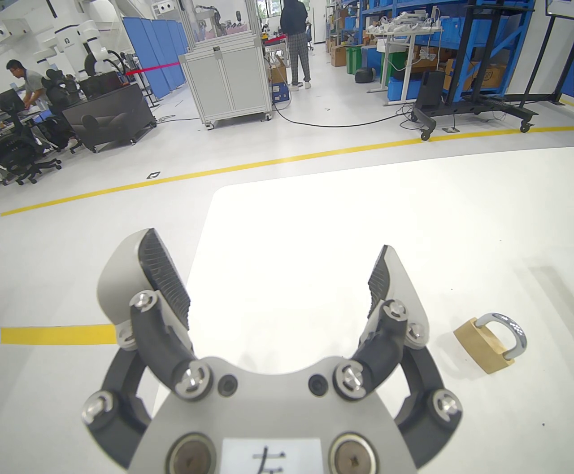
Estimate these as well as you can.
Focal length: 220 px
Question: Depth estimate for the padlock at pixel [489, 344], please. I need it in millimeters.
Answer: 172 mm

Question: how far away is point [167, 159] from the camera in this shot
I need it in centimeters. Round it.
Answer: 263 cm

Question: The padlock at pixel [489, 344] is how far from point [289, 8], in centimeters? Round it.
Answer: 512 cm

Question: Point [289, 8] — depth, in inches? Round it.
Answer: 134 in

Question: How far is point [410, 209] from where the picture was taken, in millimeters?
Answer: 339 mm

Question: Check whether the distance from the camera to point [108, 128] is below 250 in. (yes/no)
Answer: yes

